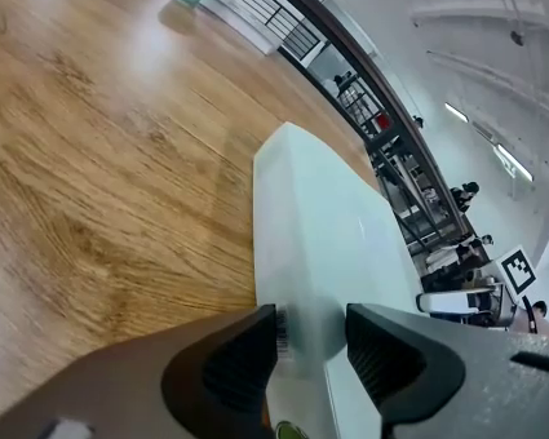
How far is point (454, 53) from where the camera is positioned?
8.757 ft

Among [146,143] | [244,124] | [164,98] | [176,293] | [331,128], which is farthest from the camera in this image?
[331,128]

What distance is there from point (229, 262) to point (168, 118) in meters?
0.14

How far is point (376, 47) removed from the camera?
4.39 m

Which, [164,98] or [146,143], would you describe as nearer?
[146,143]

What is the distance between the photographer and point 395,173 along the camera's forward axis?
1011 millimetres

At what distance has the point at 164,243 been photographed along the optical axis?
4.69 inches

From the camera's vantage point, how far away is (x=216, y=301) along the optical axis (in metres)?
0.12

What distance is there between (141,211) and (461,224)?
1.97 metres

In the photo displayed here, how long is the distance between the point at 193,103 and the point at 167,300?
0.19 m

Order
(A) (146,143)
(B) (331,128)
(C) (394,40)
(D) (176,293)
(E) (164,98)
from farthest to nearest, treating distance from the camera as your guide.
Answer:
(C) (394,40) → (B) (331,128) → (E) (164,98) → (A) (146,143) → (D) (176,293)

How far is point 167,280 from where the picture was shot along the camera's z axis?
0.11m

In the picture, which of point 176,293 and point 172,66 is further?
point 172,66

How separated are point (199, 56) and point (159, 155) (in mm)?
216

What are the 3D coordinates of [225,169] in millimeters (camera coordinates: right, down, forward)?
(-46, -46, 179)

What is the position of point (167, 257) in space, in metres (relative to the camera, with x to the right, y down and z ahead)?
(-0.067, 0.024, 0.117)

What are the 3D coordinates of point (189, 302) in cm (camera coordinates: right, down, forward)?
(-5.2, 5.0, 11.2)

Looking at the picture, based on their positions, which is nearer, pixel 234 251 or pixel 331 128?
pixel 234 251

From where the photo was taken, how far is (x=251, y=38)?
0.40m

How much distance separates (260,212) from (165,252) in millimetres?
80

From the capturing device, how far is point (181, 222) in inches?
5.21

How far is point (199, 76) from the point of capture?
0.21m

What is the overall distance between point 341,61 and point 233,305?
8.29 m
